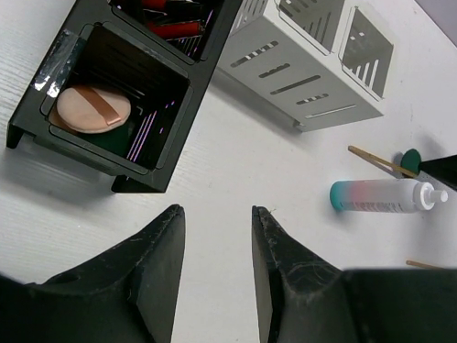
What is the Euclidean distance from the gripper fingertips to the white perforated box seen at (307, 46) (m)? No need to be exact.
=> 0.25 m
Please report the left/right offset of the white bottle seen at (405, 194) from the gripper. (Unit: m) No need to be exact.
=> 0.22 m to the right
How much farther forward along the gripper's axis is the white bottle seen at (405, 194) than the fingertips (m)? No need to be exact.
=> 0.18 m
